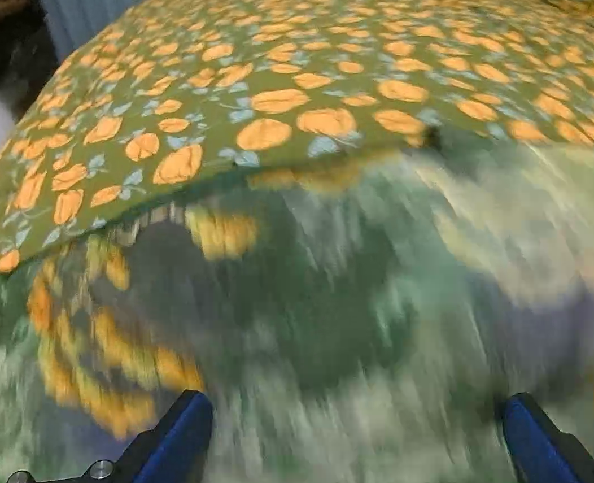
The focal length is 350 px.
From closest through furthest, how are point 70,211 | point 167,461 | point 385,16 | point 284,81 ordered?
point 167,461, point 70,211, point 284,81, point 385,16

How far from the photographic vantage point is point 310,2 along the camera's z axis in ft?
2.100

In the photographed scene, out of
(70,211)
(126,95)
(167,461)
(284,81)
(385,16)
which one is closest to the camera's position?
(167,461)

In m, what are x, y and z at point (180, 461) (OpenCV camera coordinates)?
(-0.037, 0.061, 0.083)

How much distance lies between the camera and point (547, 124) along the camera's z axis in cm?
27.8

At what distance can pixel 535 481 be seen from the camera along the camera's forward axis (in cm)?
6.2

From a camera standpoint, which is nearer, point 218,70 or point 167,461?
point 167,461

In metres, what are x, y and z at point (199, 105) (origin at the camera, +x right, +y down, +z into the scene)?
(-0.106, -0.145, 0.342)

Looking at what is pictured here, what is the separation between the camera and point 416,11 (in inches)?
22.36

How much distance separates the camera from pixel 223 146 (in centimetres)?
27.9

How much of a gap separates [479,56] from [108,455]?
0.566 m

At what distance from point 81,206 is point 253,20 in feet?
1.677

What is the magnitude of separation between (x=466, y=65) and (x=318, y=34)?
223 millimetres

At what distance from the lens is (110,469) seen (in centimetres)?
6.5

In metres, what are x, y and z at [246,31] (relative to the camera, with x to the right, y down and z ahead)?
(-0.100, -0.365, 0.522)

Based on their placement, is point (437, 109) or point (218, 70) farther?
point (218, 70)

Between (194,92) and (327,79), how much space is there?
153 mm

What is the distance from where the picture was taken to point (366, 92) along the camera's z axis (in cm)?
31.5

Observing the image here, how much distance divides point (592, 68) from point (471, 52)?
32.3cm

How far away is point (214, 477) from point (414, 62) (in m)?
0.442

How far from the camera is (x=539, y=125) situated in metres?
0.276

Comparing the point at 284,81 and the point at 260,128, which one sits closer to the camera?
the point at 260,128

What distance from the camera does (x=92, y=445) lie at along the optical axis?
0.348 ft
